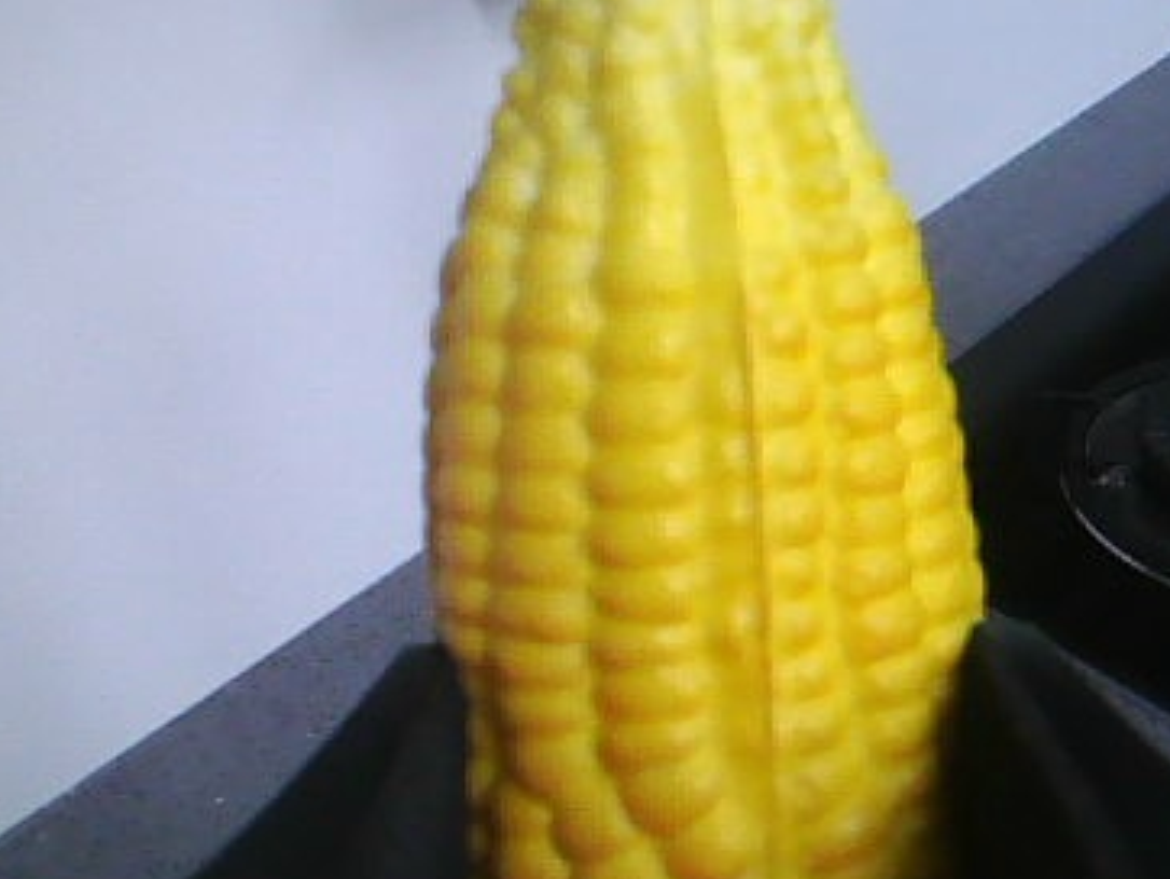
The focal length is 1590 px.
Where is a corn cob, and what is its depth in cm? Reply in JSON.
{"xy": [706, 580], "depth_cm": 10.3}
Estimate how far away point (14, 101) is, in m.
0.477
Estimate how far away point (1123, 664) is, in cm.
62.4
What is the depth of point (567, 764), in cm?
10.5
